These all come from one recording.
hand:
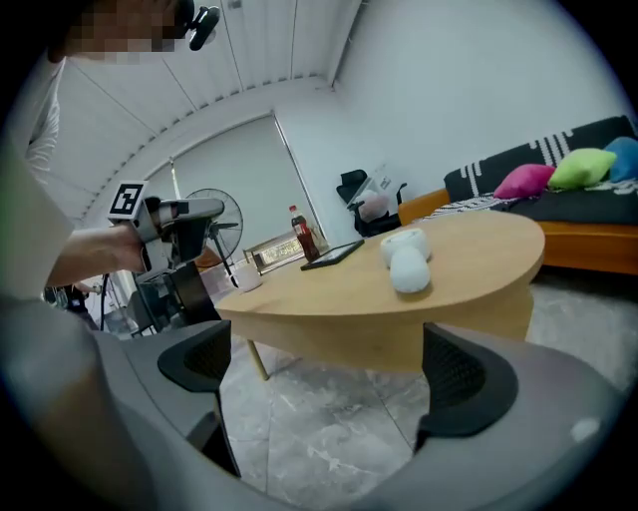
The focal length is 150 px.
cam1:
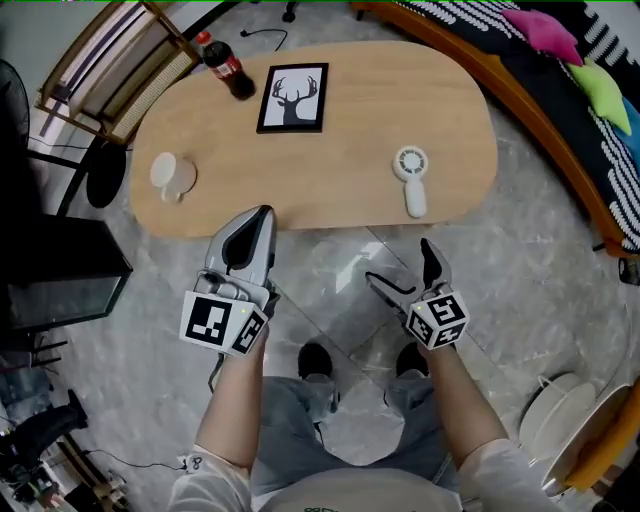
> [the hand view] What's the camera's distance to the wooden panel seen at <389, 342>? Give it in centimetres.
14 cm.
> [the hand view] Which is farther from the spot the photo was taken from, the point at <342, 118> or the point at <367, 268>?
The point at <342, 118>.
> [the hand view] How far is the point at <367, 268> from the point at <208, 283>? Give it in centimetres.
183 cm.
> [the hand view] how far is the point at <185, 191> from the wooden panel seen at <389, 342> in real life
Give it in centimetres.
273 cm.
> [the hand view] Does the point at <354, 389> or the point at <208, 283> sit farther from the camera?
The point at <208, 283>.
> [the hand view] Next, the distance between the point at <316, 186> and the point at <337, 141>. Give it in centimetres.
74 cm.
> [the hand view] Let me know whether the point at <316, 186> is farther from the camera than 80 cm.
Yes.
